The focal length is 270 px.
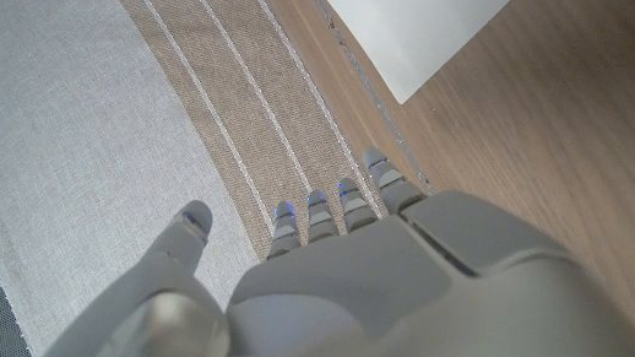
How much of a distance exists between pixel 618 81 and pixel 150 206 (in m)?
0.70

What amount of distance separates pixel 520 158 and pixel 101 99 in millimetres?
779

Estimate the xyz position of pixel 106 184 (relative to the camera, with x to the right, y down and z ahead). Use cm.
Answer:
(-48.1, 1.2, 60.2)

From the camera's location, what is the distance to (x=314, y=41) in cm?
42.6

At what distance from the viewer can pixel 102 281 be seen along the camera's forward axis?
1.951ft

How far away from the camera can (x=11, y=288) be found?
0.59m

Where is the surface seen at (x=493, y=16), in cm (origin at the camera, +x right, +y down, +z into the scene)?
(8.3, -7.0, 13.2)

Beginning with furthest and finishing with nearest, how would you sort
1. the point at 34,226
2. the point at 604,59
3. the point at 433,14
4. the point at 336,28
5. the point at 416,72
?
the point at 34,226 → the point at 336,28 → the point at 416,72 → the point at 433,14 → the point at 604,59

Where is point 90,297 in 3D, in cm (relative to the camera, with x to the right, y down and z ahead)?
(-50.5, 24.2, 59.4)

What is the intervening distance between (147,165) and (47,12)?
429 mm

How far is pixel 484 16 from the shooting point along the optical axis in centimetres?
13.5

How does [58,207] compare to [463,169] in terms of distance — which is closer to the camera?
[463,169]

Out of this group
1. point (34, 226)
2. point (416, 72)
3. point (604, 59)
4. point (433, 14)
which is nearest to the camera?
point (604, 59)

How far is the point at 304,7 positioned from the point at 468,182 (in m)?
0.30

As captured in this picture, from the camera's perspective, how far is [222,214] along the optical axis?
596 millimetres

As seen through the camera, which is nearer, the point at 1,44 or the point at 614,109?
the point at 614,109

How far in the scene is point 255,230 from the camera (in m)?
0.59

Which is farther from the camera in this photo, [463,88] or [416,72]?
[416,72]

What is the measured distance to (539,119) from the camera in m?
0.14

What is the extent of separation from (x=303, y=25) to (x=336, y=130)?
21.9 cm

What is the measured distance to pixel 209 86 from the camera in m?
0.61

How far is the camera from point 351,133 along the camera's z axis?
19.98 inches

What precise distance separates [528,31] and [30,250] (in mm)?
907
